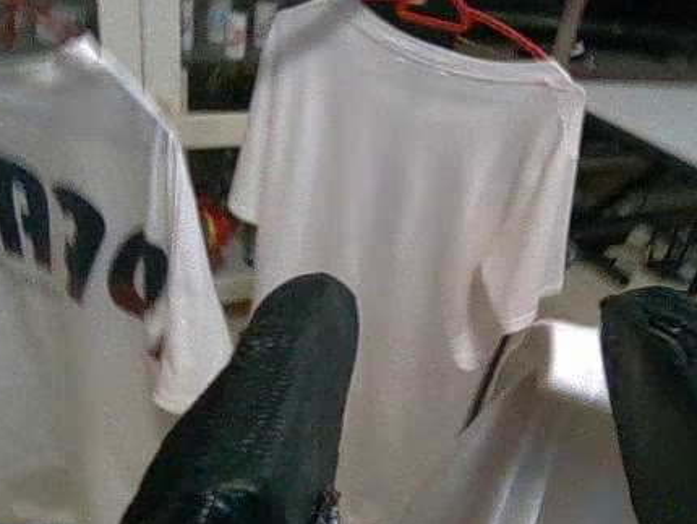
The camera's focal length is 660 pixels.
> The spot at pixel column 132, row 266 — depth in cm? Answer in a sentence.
The camera is separated from the spot at pixel column 132, row 266 by 57.2 centimeters.
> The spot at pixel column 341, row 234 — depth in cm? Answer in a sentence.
The camera is separated from the spot at pixel column 341, row 234 by 84.0 centimeters.
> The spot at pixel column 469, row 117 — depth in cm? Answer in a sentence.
The camera is separated from the spot at pixel column 469, row 117 by 71.5 centimeters.
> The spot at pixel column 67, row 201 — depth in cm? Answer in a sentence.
The camera is separated from the spot at pixel column 67, row 201 by 56.6 centimeters.
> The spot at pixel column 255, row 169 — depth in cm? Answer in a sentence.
The camera is separated from the spot at pixel column 255, row 169 by 79.8 centimeters.
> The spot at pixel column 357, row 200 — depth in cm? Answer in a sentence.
The camera is separated from the spot at pixel column 357, row 200 by 81.1 centimeters.
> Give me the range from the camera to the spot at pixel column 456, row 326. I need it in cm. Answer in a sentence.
The distance between the camera and the spot at pixel column 456, row 326 comes out to 83.6 centimeters.
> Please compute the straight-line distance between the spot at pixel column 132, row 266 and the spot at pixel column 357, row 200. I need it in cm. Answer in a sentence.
Measured point to point, the spot at pixel column 132, row 266 and the spot at pixel column 357, row 200 are 31.6 centimeters apart.
